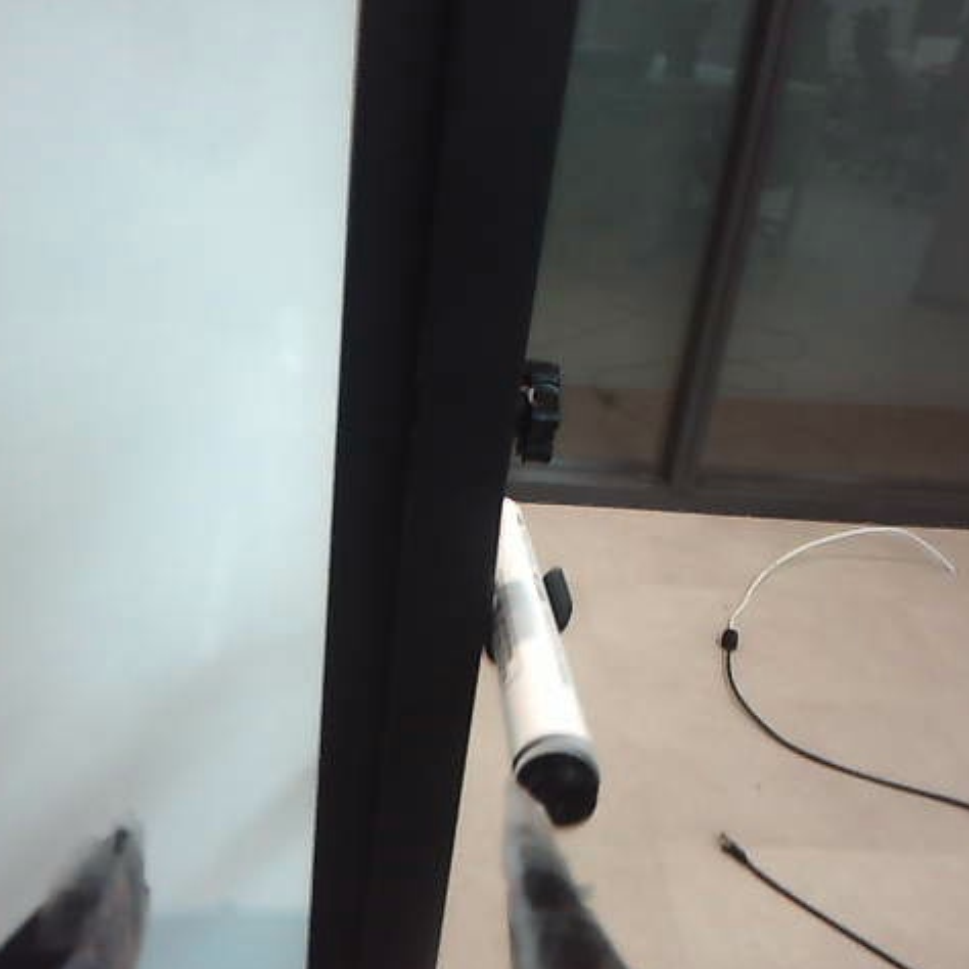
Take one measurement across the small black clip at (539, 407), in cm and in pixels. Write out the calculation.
Real span ≈ 2.2 cm
Edge pixels: (536, 463), (542, 361)
Span in pixels = √((542 - 536)² + (463 - 361)²) = 102 px
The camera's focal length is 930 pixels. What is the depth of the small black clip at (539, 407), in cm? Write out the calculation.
Depth = focal length × real span / span in pixels = 930 × 2.2 / 102 = 20.1 cm
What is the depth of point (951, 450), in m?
1.958
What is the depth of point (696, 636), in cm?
163.0
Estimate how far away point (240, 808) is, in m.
0.247
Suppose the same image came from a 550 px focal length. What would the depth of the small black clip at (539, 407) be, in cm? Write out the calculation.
Depth = focal length × real span / span in pixels = 550 × 2.2 / 102 = 11.9 cm
